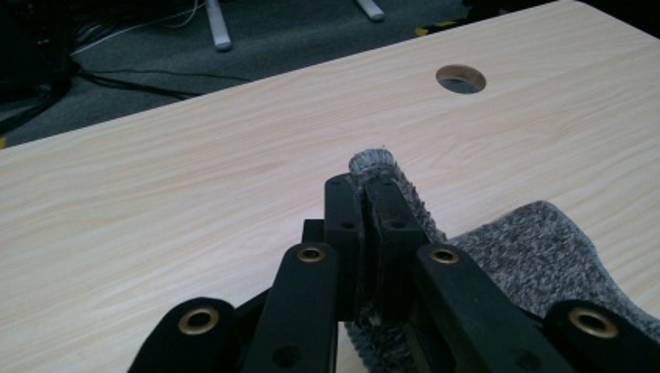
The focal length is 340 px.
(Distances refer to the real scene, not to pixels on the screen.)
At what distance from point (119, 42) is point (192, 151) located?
63.41 inches

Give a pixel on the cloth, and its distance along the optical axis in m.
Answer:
[537, 249], 0.214 m

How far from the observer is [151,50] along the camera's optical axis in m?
1.480

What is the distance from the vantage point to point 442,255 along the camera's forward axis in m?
0.075

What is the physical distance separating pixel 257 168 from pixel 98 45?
168.9 centimetres

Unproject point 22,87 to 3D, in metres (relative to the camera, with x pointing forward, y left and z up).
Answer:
(1.200, 1.100, 0.355)

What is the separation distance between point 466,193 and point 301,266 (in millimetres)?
217

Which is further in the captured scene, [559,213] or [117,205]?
[117,205]

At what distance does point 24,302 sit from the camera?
21.0cm

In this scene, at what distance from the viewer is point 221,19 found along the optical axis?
1.575m

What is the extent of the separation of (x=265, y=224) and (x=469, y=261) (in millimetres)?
187

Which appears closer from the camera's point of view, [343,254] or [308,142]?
[343,254]

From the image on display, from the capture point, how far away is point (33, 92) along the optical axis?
1.254 metres

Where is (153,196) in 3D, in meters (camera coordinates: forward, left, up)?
(0.258, 0.135, -0.008)

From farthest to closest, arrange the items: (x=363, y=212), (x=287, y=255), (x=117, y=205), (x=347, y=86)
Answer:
(x=347, y=86) → (x=117, y=205) → (x=363, y=212) → (x=287, y=255)

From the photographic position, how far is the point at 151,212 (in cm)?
24.9

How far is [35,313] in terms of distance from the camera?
8.11 inches

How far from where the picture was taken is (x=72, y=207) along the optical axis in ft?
0.827
